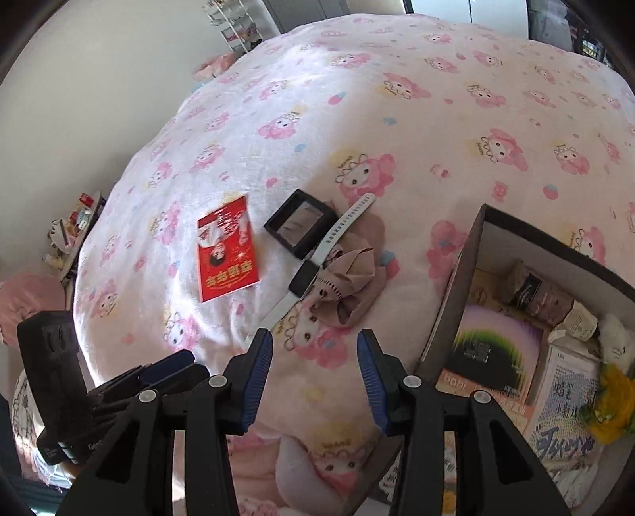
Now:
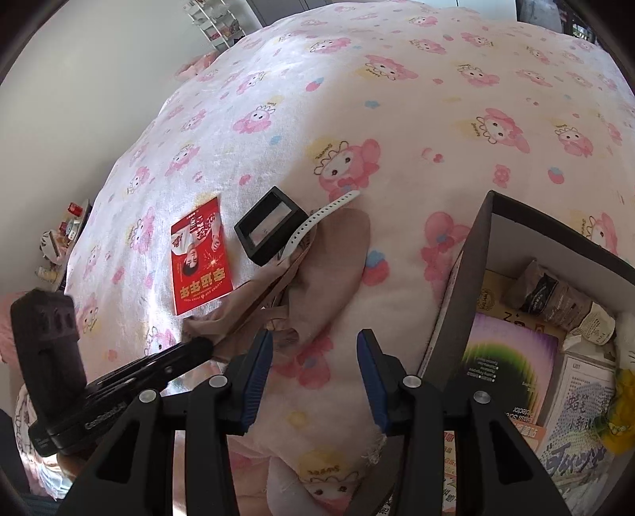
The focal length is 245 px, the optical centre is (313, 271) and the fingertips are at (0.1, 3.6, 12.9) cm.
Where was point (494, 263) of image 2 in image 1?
[485, 264]
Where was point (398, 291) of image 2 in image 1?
[406, 285]
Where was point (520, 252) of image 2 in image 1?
[508, 255]
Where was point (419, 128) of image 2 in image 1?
[429, 146]
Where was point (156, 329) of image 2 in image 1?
[179, 315]
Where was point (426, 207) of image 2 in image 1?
[432, 216]
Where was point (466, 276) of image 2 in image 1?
[462, 275]
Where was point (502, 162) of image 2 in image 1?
[501, 179]
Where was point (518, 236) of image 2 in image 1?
[508, 242]
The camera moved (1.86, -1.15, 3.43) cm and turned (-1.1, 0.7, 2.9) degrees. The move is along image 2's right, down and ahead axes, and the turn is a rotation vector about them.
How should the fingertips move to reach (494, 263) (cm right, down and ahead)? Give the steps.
Match in image 1: (485, 264)
Lens distortion: too large to triangulate
Estimated depth ≈ 15.0 cm
Right of the camera ≈ 13.9 cm
Down from the camera ≈ -0.6 cm
Offset = (right, down, depth) - fingertips = (13.9, -0.6, 15.0) - (0.1, 3.6, 12.9) = (13.8, -4.2, 2.1) cm
Between the fingers? no
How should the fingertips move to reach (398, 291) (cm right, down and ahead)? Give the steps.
Match in image 1: (406, 285)
Lens distortion: small
Without the rotation = (406, 285) rotated by (1.1, -0.7, -2.9) degrees = (403, 276)
Parallax in y = 276 - 291 = -15 px
Pixels from centre = 276 - 271 = 5 px
Depth = (focal length * move down - pixels from centre * move ahead) / parallax = (245 * (-1.15) - 5 * 3.43) / (-15) = (-281.75 - 17.15) / (-15) = -298.9 / (-15) = 19.9 cm
Right of the camera ≈ 7.2 cm
Down from the camera ≈ 1.7 cm
Offset = (right, down, depth) - fingertips = (7.2, 1.7, 19.9) - (0.1, 3.6, 12.9) = (7.1, -1.9, 7.0) cm
Between the fingers? no
